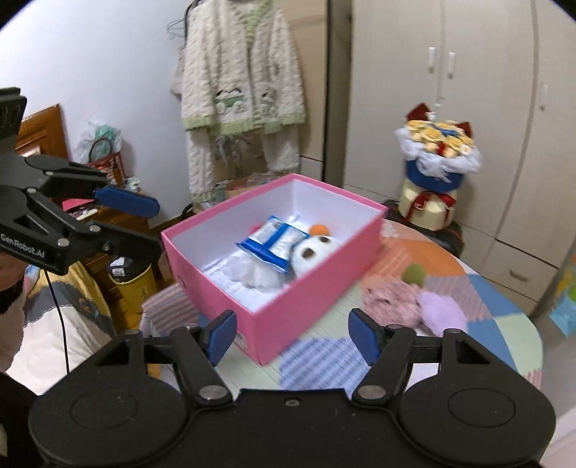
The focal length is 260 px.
Could you estimate how much farther the surface at column 195, row 152 is from the camera than the surface at column 476, row 355? Use a full sentence. -> Along the depth axis, the surface at column 195, row 152 lies beyond the surface at column 476, row 355 by 94.7 centimetres.
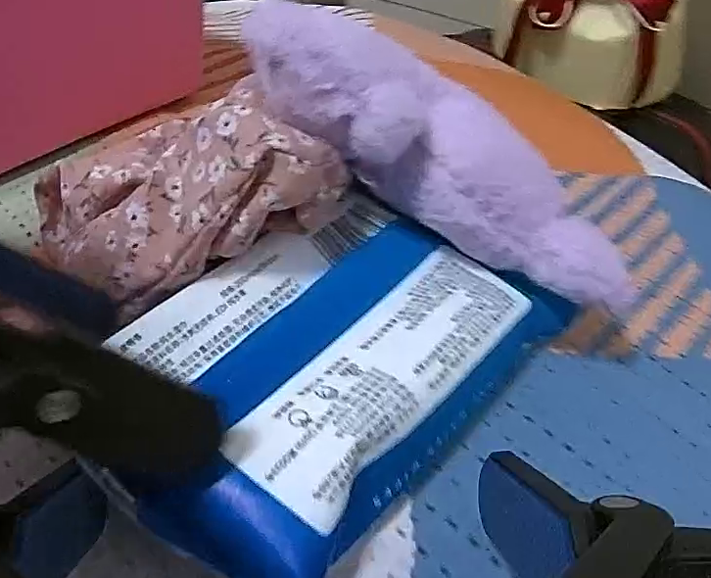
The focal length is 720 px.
Could you estimate how much farther the surface at column 377, row 25 is from the camera than the surface at column 665, row 357? Use a full sentence. -> Along the depth axis, the surface at column 377, row 25 lies beyond the surface at column 665, row 357 by 21.7 centimetres.
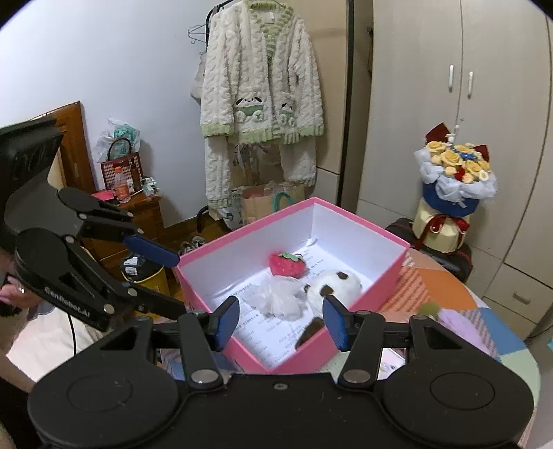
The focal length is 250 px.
Could you estimate how much farther the surface at column 417, row 56 is from the camera than the surface at column 92, row 379? Use a full sentence. -> Along the depth axis, the surface at column 417, row 56 lies beyond the surface at column 92, row 379 by 59.4 centimetres.
